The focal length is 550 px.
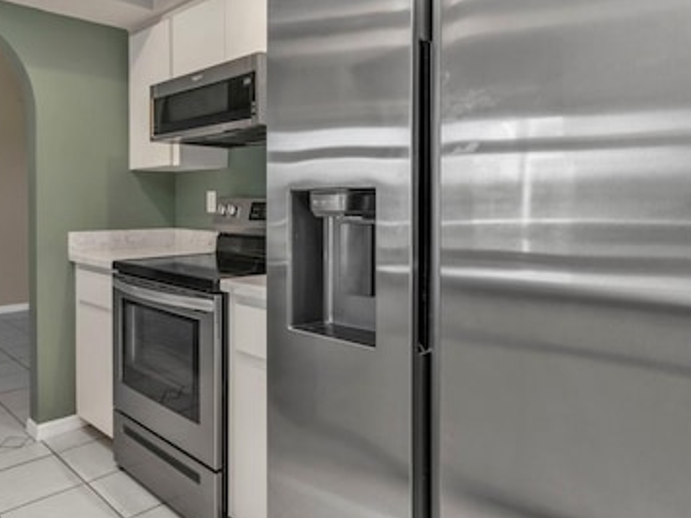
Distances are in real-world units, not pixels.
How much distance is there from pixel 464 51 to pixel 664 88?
1.03 ft

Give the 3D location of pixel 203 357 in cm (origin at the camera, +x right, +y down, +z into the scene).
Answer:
(-52, 35, 194)

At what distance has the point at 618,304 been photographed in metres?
0.89

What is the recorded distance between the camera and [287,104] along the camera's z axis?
1305 mm

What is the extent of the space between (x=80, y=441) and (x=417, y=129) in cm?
248

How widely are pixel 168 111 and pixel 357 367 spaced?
1673 mm

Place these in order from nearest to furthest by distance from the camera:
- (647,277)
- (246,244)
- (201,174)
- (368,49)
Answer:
1. (647,277)
2. (368,49)
3. (246,244)
4. (201,174)

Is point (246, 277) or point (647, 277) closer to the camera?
point (647, 277)

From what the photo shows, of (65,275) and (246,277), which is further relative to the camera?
(65,275)

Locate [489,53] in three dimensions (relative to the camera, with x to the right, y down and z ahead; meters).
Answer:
(0.24, -0.35, 0.98)

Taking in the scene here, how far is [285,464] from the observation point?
140 cm

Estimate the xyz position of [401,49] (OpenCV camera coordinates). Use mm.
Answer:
(104, -414, 1095)

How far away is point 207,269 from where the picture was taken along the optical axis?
7.04 ft

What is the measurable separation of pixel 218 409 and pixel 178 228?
5.20 ft

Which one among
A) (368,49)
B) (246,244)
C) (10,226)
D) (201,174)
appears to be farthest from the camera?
(10,226)

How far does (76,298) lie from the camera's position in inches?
107

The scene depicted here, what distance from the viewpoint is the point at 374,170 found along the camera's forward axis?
1.15 m

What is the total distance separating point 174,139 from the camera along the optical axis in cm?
239

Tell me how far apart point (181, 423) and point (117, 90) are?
1.91 m

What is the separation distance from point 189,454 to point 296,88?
1.43m

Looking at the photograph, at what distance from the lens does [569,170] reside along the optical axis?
920 mm

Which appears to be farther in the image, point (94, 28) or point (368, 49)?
point (94, 28)

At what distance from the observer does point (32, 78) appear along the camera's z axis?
8.25 feet
